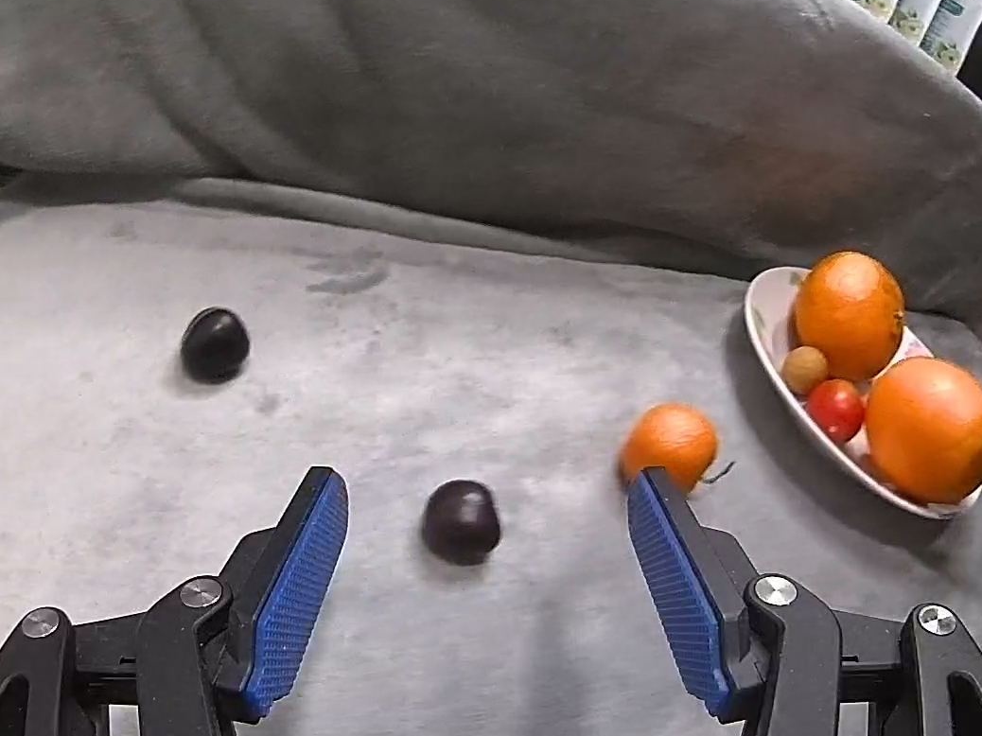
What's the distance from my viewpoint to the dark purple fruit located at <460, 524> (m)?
0.165 m

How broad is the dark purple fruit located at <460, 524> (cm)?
2.3 cm

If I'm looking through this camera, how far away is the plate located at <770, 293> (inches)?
11.9 in

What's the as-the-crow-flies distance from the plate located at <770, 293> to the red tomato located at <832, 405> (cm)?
8.0 cm

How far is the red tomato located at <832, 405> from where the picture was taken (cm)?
24.5 cm

